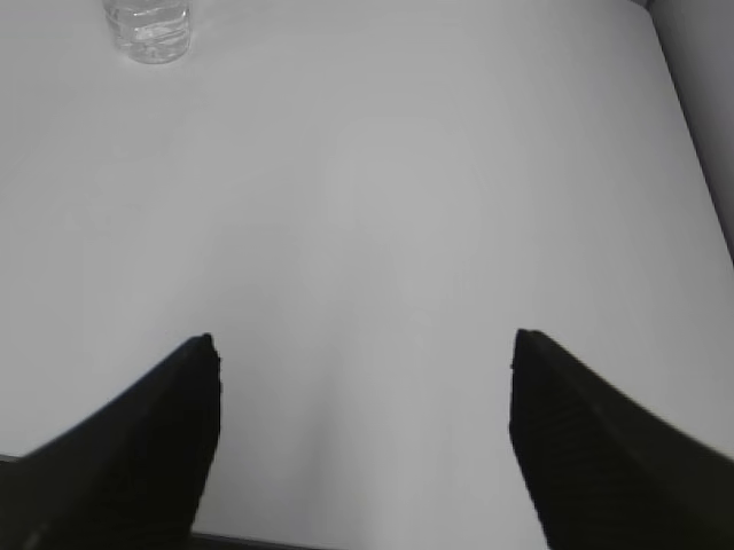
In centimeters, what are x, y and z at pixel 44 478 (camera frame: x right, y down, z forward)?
(-4.1, 2.8, 7.1)

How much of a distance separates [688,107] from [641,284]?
253mm

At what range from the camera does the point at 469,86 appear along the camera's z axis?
1.754ft

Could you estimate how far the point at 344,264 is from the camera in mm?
402

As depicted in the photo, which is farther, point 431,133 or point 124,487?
point 431,133

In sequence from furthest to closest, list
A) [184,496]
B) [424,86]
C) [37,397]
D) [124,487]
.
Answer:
[424,86] → [37,397] → [184,496] → [124,487]

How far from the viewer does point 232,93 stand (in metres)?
0.48

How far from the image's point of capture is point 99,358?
34.0 cm

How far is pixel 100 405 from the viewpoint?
1.068 ft

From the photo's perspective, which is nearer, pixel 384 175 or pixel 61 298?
pixel 61 298

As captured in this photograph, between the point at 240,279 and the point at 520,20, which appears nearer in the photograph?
the point at 240,279

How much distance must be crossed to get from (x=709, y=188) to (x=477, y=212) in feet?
0.81

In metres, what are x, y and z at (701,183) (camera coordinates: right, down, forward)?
(0.292, -0.062, 0.500)

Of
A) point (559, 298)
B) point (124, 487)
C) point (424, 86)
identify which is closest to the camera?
point (124, 487)

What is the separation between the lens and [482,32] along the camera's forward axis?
58.7 cm

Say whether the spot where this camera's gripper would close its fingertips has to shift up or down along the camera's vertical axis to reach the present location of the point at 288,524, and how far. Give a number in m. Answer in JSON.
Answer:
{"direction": "down", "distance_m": 0.120}

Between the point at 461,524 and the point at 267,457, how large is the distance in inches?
4.52

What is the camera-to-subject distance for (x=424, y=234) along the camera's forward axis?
0.43 m

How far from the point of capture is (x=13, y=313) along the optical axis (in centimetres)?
34.9

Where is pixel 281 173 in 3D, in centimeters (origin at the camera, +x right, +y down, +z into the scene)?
(-6.9, -6.3, 44.1)

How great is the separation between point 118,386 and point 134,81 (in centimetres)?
26.9

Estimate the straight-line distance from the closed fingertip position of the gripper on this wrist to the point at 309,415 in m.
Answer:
0.23

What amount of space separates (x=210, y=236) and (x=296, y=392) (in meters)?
0.13

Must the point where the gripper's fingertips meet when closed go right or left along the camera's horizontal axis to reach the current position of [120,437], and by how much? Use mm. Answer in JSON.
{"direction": "left", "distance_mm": 34}

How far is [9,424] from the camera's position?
31.3 centimetres

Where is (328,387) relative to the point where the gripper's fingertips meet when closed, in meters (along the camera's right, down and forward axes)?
(-0.024, 0.058, 0.228)

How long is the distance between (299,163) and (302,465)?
0.763ft
